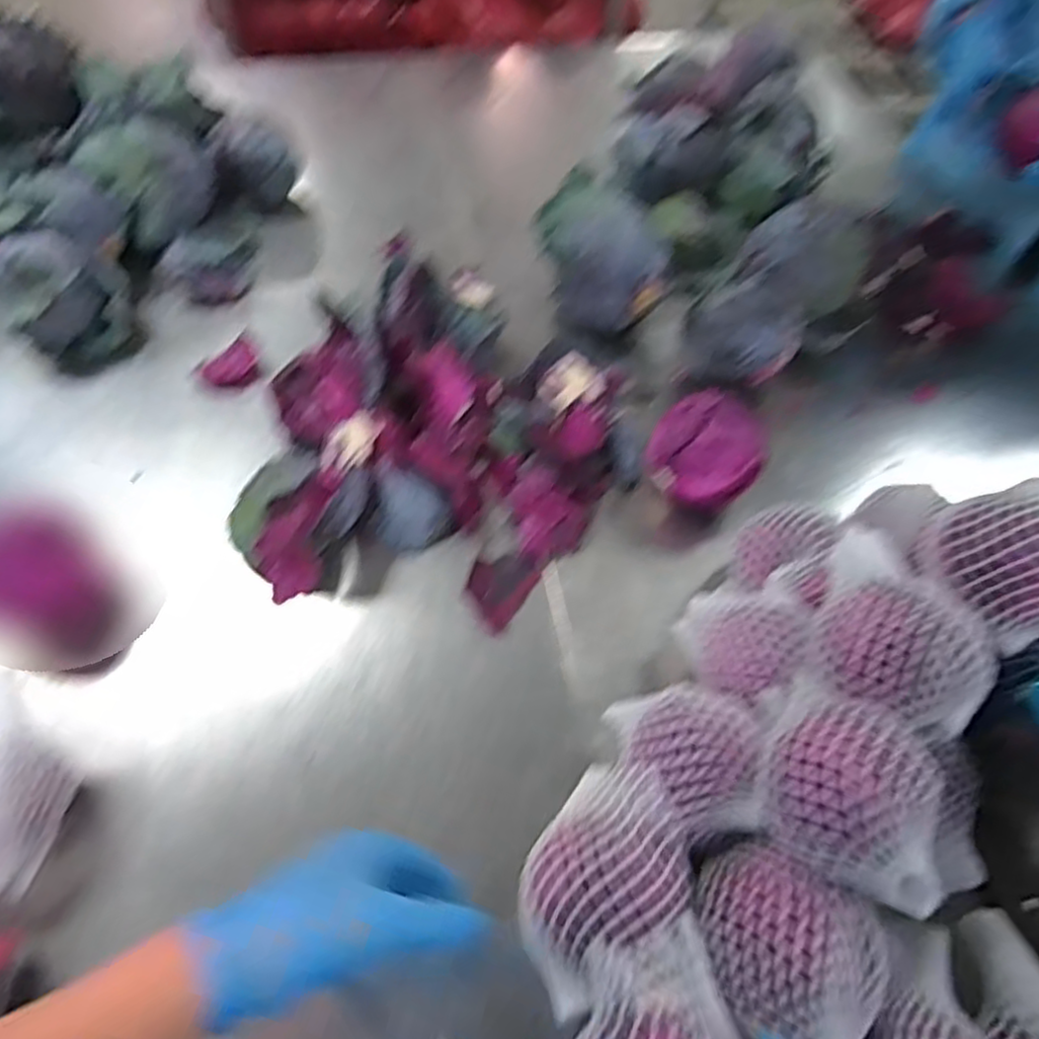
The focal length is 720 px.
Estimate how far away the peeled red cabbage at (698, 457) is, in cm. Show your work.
Endpoints: (706, 388), (705, 513)
Real span ≈ 13.6 cm
Apparent span = √((706 - 705)² + (513 - 388)²) = 125 px
Depth = focal length × real span / apparent span = 720 × 13.6 / 125 = 78.3 cm
